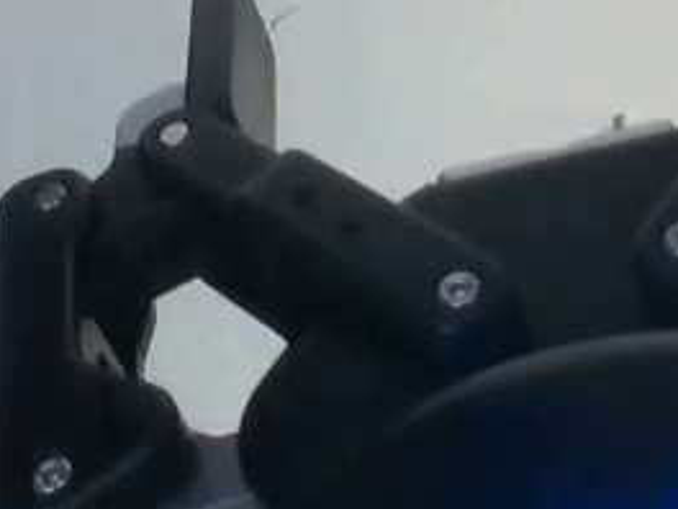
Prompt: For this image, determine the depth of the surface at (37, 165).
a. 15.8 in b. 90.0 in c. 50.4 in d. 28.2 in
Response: d.

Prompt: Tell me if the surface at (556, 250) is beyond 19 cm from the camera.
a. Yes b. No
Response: b.

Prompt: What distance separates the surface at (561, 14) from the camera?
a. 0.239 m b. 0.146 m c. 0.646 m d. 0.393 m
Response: c.

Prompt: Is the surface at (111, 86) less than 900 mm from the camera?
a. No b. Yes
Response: b.

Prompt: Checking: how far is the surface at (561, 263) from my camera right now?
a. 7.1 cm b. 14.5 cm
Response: b.

